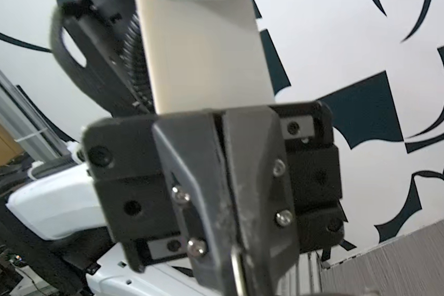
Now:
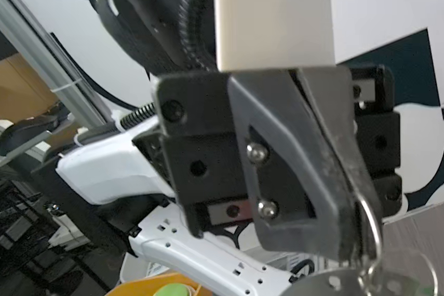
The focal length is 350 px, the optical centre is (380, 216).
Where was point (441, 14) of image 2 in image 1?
[397, 57]
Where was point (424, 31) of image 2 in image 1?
[383, 73]
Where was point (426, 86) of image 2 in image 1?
[389, 123]
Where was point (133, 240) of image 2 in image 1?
[90, 278]
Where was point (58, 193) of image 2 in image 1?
[15, 241]
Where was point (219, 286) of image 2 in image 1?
out of view
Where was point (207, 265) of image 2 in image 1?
out of view
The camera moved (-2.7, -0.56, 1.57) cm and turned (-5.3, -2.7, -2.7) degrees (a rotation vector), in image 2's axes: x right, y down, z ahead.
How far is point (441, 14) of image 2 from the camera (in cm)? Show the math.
Same point in image 1: (397, 57)
Lens distortion: small, but non-square pixels can throw off triangulation
Estimated depth ≈ 57.5 cm
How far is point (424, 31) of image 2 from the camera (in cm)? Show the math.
Same point in image 1: (383, 73)
Lens distortion: small, but non-square pixels can throw off triangulation
Estimated depth ≈ 58.6 cm
